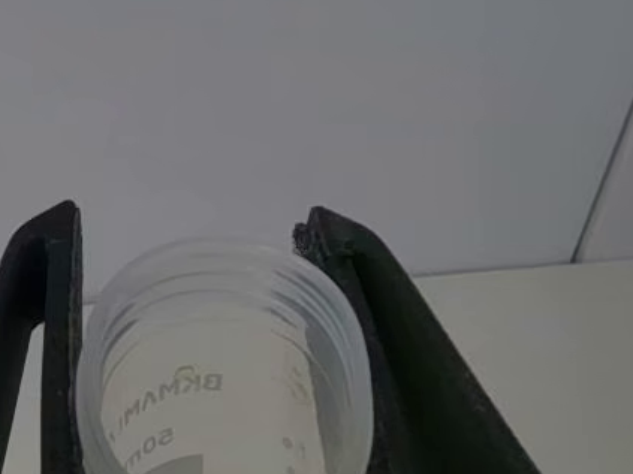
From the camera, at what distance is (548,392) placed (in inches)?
16.42

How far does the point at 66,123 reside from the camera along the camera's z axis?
0.361 meters

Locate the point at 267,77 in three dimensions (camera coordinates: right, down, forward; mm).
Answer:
(-20, -60, 371)

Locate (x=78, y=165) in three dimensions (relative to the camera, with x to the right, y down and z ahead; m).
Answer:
(-0.095, -0.029, 0.374)

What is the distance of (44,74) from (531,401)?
0.764 ft

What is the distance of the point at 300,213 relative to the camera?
417 millimetres

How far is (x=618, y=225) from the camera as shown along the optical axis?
47.0cm

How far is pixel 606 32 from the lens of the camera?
39.8 cm

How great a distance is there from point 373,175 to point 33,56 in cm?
15.0

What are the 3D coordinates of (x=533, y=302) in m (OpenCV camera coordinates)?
(0.093, 0.030, 0.457)

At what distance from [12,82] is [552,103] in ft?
0.705

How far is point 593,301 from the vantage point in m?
0.461

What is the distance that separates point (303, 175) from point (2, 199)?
0.123m

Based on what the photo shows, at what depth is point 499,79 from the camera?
0.400 metres

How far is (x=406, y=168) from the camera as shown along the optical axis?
41.7cm

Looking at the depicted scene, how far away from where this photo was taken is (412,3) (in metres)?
0.367
